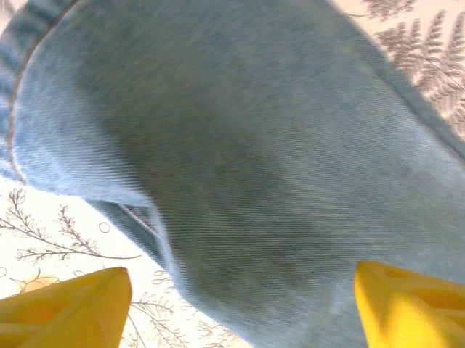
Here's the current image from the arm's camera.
<question>How far forward must the end effector still travel before its fingertips draw even with the trousers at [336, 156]? Report lengths in millimetres.</question>
<answer>91 mm</answer>
<question>How big is the sideways gap from the hand to the trousers, and which way? Report lengths in millimetres.</question>
<answer>right by 60 mm</answer>
<question>In the gripper's frame of reference, is the trousers up or down from the jaws' axis, and how much? Report lengths in millimetres.</question>
<answer>up by 6 mm</answer>
